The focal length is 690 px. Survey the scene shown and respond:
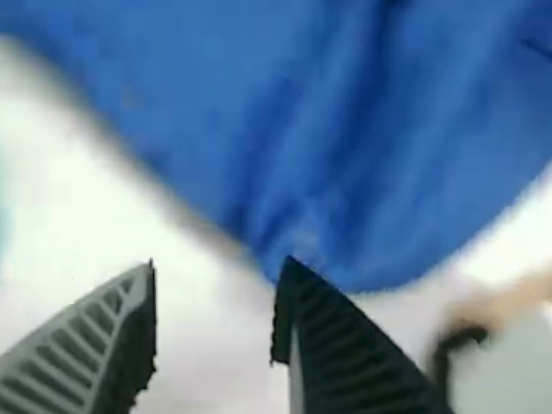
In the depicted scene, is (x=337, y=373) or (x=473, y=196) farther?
(x=473, y=196)

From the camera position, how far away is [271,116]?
0.712 ft

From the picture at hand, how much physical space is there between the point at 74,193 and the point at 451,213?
124mm

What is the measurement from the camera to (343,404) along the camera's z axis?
9.8 cm

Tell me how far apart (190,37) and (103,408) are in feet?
0.453

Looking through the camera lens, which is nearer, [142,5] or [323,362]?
[323,362]

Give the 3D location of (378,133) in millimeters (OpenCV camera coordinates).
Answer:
(32, -23, 218)

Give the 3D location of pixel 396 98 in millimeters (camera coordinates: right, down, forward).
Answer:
(37, -33, 214)

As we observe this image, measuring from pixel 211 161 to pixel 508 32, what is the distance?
0.315 feet

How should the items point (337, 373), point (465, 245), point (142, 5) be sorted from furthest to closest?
point (465, 245) > point (142, 5) > point (337, 373)

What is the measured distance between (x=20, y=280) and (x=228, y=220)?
0.271 ft

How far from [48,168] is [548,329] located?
0.527 feet

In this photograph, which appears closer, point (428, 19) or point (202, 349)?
point (428, 19)

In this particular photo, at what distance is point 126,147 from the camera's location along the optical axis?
223 millimetres

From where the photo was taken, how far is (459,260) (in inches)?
9.37

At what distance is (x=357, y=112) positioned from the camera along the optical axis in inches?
8.58

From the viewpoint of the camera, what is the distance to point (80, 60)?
0.208 m

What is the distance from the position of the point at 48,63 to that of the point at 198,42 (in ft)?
0.160

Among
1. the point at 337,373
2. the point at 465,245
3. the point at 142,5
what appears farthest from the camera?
the point at 465,245

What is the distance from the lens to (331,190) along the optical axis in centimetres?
22.4

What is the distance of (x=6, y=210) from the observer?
234 mm

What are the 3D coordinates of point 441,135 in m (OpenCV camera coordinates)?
(0.049, -0.022, 0.214)

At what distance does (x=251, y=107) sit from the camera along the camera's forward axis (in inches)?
8.50
